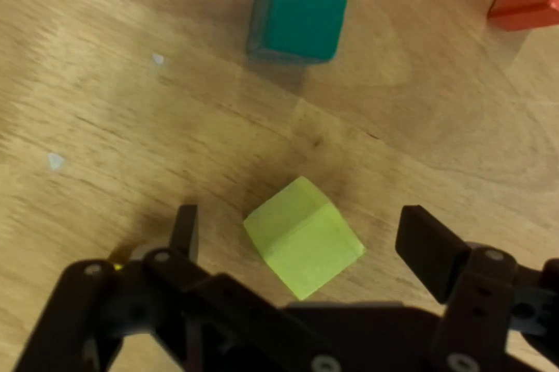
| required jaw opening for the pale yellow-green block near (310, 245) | 1.3 inches |
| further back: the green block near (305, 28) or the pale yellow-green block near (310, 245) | the pale yellow-green block |
